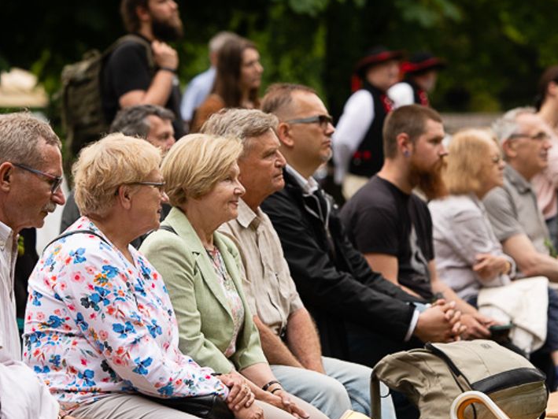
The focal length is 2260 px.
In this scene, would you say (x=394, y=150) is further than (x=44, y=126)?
Yes

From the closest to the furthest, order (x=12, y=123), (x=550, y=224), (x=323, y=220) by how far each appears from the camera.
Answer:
(x=12, y=123) → (x=323, y=220) → (x=550, y=224)

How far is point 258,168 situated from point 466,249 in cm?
344

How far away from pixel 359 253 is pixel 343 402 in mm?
2116

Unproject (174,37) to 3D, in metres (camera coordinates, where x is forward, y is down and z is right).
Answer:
(13.69, -1.04, -0.63)

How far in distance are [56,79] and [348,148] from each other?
11.3 meters

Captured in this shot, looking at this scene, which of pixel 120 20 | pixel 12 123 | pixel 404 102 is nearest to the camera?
pixel 12 123

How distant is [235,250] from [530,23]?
92.6ft

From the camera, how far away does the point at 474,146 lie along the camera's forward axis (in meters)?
13.0

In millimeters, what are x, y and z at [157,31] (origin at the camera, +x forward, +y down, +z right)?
(13624, -1071, -736)

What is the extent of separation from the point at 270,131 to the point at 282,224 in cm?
86

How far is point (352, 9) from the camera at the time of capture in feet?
87.4

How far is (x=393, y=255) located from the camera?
11655mm

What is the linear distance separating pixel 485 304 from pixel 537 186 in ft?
11.0

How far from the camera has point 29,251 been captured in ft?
31.5

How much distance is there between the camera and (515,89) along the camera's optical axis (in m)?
66.0

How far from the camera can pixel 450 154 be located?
1313 centimetres

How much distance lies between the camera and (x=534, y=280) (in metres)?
12.6

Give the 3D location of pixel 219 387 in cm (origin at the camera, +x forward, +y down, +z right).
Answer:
(769, 60, -20)

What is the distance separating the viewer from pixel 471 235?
12731 mm

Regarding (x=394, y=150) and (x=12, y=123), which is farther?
(x=394, y=150)

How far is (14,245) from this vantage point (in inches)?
263

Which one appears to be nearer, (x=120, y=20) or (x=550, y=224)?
(x=550, y=224)
